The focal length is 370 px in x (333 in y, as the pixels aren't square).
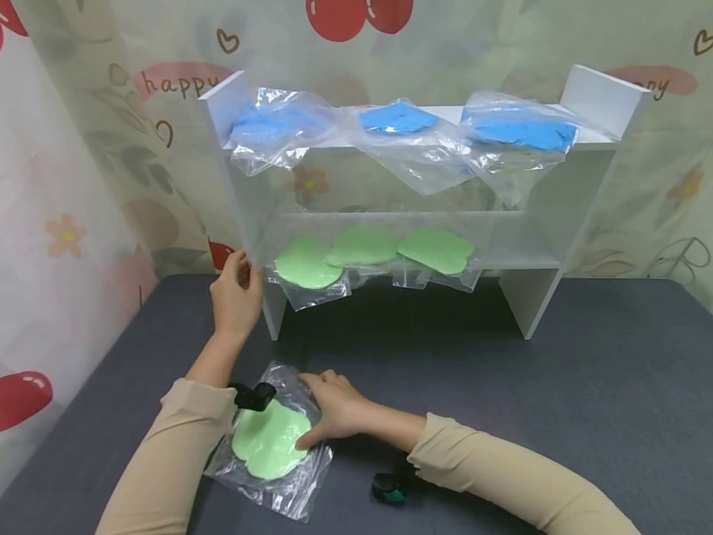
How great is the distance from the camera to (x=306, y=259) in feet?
1.597

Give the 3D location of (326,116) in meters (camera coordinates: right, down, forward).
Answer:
(-0.032, -0.178, 0.392)

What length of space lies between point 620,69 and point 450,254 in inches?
14.37

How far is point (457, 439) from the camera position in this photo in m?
0.367

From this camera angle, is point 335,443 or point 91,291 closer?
point 335,443

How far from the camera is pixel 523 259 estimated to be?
481 mm

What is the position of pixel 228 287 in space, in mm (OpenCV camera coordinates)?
(-152, 26, 440)

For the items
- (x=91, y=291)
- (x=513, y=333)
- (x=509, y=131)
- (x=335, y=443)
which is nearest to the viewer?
(x=509, y=131)

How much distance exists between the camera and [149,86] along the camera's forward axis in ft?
1.676

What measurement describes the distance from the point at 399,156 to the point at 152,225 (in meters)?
0.598

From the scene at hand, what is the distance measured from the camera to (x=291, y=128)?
354 mm

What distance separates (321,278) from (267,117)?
0.685 feet

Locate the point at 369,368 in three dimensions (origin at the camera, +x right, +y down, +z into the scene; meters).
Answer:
(0.020, 0.166, 0.549)

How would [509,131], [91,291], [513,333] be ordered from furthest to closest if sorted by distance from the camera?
1. [513,333]
2. [91,291]
3. [509,131]

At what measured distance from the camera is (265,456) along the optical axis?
44.7 cm

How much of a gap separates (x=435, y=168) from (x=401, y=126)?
94mm

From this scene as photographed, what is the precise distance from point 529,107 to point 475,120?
0.070 meters

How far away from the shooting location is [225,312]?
1.414 feet

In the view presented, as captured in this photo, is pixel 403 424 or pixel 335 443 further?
pixel 335 443

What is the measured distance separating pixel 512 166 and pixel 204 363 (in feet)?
1.253

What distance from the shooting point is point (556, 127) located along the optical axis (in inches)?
14.15

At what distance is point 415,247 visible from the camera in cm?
49.4
